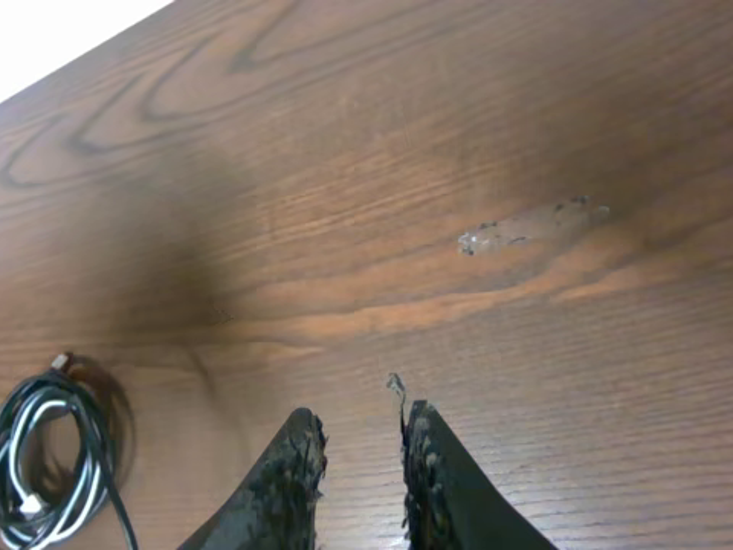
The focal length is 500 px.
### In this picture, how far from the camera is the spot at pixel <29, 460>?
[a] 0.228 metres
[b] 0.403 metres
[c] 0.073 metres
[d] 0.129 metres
b

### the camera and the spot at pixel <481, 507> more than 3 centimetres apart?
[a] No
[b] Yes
b

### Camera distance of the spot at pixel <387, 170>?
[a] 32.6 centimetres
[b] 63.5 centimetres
a

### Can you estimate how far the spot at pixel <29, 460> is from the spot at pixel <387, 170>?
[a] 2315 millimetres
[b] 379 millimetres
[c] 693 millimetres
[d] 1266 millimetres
b

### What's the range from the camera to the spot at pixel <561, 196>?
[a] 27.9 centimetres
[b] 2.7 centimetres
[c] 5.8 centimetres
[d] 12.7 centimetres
a

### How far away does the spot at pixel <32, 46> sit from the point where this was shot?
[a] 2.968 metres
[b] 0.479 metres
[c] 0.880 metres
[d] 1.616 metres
b

